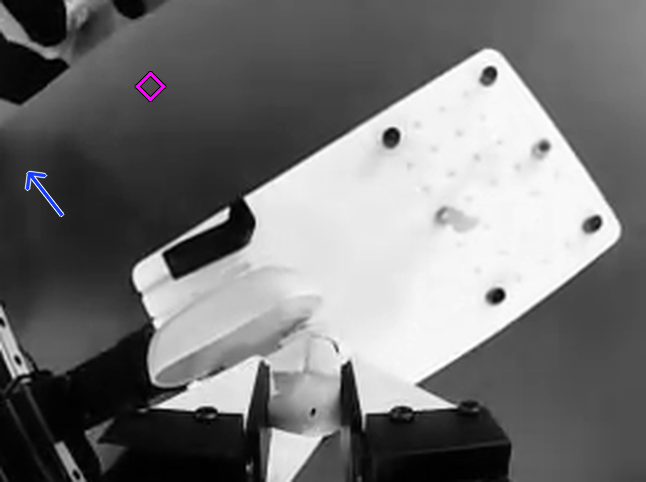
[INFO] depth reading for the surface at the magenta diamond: 358 millimetres
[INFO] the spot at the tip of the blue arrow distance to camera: 365 millimetres
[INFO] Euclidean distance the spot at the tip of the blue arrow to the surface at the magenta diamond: 130 millimetres
